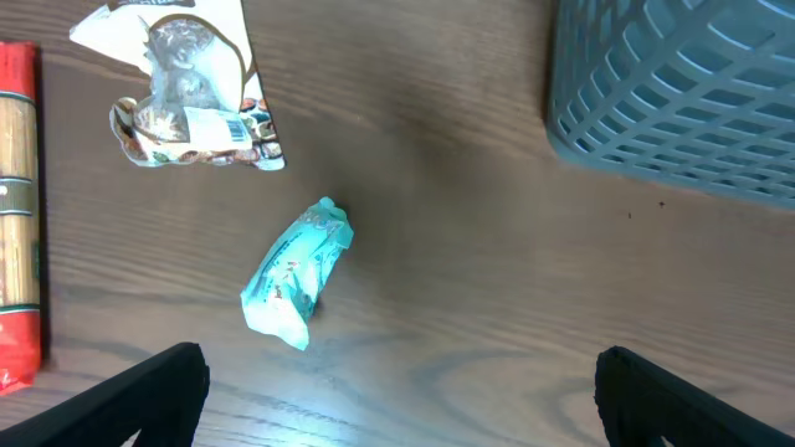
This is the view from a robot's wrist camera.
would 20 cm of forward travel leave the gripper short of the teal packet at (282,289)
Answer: No
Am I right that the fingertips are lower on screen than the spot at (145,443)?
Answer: No
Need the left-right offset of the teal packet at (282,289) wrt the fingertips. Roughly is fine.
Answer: Left 8 cm
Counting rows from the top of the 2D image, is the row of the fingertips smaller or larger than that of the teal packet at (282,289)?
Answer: Larger
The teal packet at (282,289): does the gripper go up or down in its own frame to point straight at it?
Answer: Down
